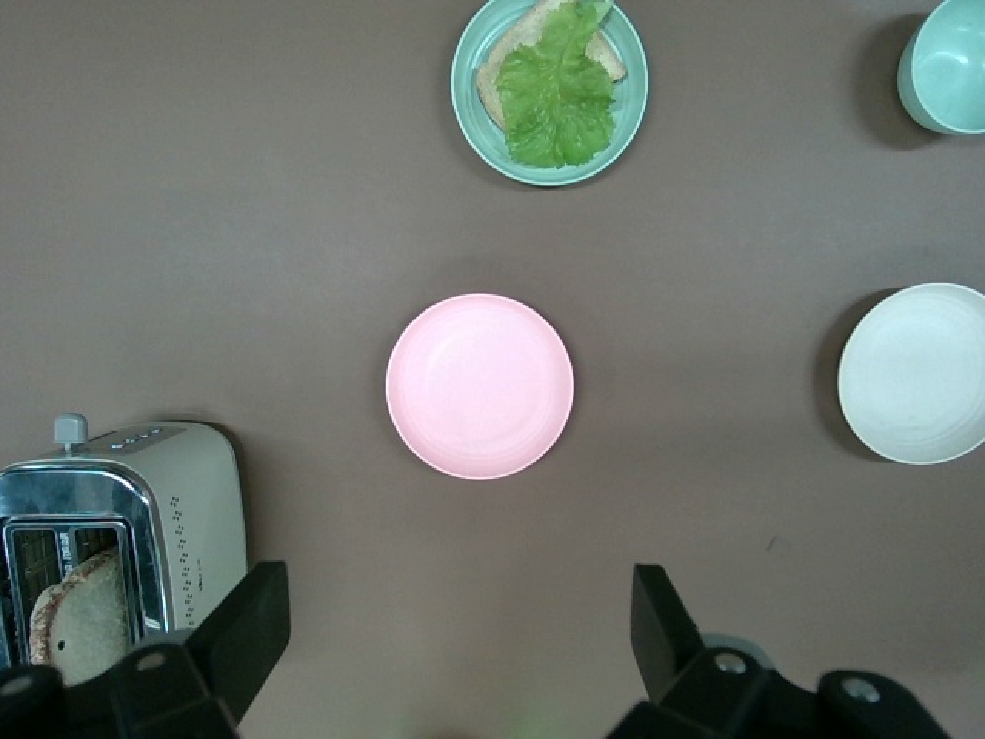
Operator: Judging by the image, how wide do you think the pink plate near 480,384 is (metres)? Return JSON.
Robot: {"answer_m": 0.201}
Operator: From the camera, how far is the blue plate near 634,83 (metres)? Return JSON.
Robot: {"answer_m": 0.606}
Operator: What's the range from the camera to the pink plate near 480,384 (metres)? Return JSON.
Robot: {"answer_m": 0.656}
